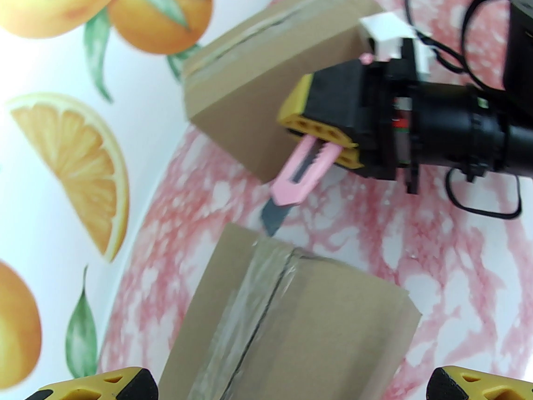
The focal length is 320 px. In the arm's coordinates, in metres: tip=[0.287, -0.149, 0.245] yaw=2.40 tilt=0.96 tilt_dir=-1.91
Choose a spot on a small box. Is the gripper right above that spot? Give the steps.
Small box: at (289, 331)
Spot straight below the gripper: (345, 368)
Error right in the picture: about -0.027 m
Error up in the picture: about 0.022 m
Picture right, in the arm's axes = (cos(yaw), sin(yaw)) = (cos(2.40), sin(2.40)) = (-0.737, 0.675)
Picture up, in the arm's axes = (-sin(yaw), cos(yaw)) = (-0.675, -0.737)
Move = error right * picture right + error up * picture up = -0.027 * (-0.737, 0.675) + 0.022 * (-0.675, -0.737) = (0.005, -0.034) m
Goal = tip + move = (0.287, -0.149) + (0.005, -0.034) = (0.292, -0.183) m
Length of the move = sqrt(0.005^2 + (-0.034)^2) = 0.034 m
Lined up (within 0.02 m)? 0.034 >= 0.02, so no
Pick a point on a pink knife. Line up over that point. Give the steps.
Pink knife: at (298, 177)
Spot straight below the gripper: (345, 368)
Error right in the picture: about -0.021 m
Error up in the picture: about 0.118 m
Picture right, in the arm's axes = (cos(yaw), sin(yaw)) = (cos(2.40), sin(2.40)) = (-0.737, 0.675)
Picture up, in the arm's axes = (-sin(yaw), cos(yaw)) = (-0.675, -0.737)
Move = error right * picture right + error up * picture up = -0.021 * (-0.737, 0.675) + 0.118 * (-0.675, -0.737) = (-0.064, -0.101) m
Goal = tip + move = (0.287, -0.149) + (-0.064, -0.101) = (0.223, -0.250) m
Length of the move = sqrt((-0.064)^2 + (-0.101)^2) = 0.120 m
Already lined up (within 0.02 m)? 0.120 >= 0.02, so no
